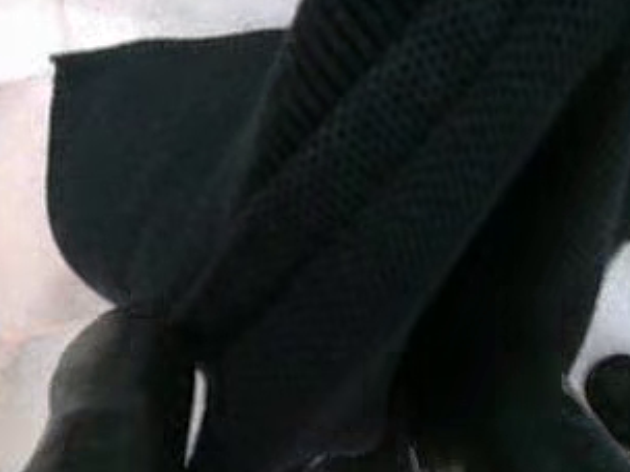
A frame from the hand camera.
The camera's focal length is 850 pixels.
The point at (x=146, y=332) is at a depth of 7.8 centimeters.
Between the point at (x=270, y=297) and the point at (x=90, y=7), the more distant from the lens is the point at (x=90, y=7).
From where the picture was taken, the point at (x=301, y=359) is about 7.4 centimeters away.
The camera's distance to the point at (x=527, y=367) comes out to 7.3 centimeters.
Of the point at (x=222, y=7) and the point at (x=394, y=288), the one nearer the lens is the point at (x=394, y=288).
